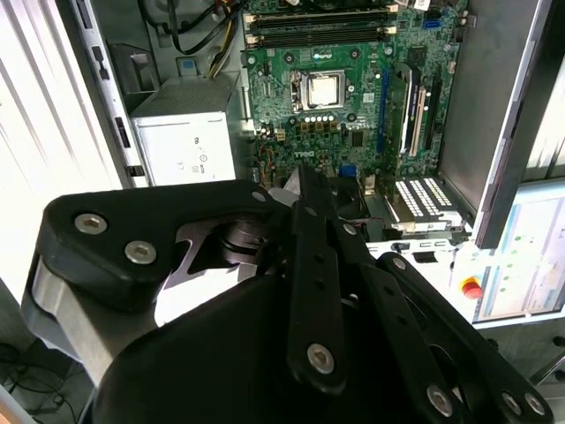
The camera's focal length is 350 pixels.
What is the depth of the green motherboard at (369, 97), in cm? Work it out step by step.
Real size ~ 24.3 cm
Endpoints: (250, 97), (448, 97)
Size in the image = 448 - 250 = 198 px
Depth = focal length * real size / size in the image = 350 * 24.3 / 198 = 43.0 cm
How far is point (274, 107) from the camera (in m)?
0.43
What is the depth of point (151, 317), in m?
0.07
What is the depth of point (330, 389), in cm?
5.9
